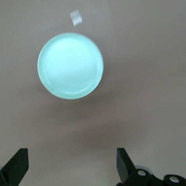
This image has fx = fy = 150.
Q1. Need the left-right offset of the green plate at (70,66) wrt the fingertips. [m]
A1. left: 0.023

Q2. The green plate at (70,66) — how far ahead of the fingertips along the approach axis? [m]
A2. 0.278

